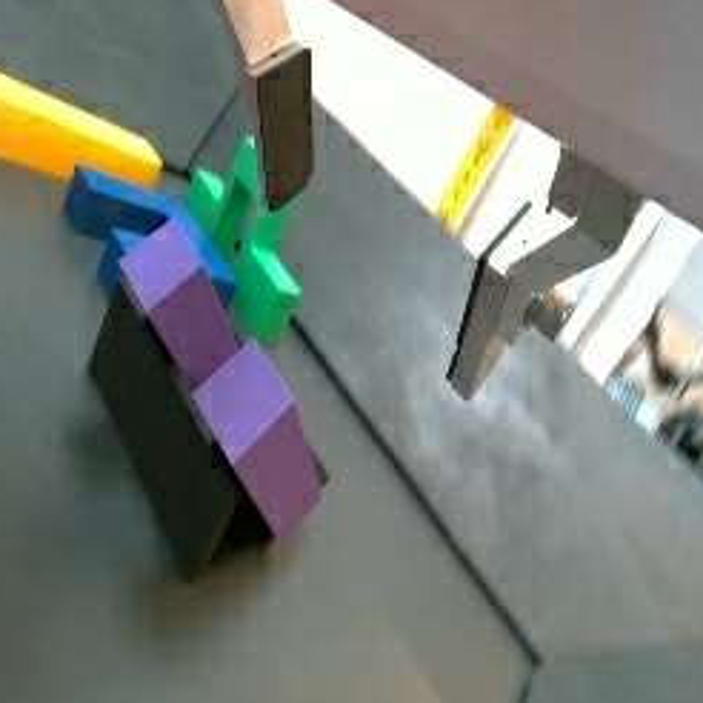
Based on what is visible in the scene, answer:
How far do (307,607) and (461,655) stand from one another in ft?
0.396

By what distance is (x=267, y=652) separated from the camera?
209 mm

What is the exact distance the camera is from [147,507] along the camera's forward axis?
0.219 meters

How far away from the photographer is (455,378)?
0.410 feet

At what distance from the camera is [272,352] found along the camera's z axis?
407 millimetres

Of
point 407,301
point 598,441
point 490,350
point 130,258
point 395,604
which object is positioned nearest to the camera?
point 490,350

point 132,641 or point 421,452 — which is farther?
point 421,452

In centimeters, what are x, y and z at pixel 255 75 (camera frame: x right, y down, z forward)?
(-2.8, -6.1, 13.1)

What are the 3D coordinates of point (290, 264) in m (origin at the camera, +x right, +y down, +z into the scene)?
(-0.069, -0.073, 0.502)

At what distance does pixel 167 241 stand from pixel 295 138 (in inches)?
3.49

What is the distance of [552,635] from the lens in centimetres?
34.6

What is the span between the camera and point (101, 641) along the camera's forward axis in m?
0.167

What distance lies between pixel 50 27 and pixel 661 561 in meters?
0.658

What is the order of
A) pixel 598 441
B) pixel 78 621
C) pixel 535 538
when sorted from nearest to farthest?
pixel 78 621 → pixel 535 538 → pixel 598 441

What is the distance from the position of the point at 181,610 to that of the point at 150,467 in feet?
0.185

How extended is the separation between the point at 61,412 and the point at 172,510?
0.071 m

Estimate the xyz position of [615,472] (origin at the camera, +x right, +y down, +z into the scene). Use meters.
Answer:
(0.237, 0.082, 0.403)

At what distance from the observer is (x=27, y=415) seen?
21.0 centimetres

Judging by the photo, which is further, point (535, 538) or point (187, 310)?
point (535, 538)

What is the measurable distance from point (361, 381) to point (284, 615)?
22.8cm

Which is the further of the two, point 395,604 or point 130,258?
point 395,604

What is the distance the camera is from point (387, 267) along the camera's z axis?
1.628ft

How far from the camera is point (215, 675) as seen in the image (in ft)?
0.610
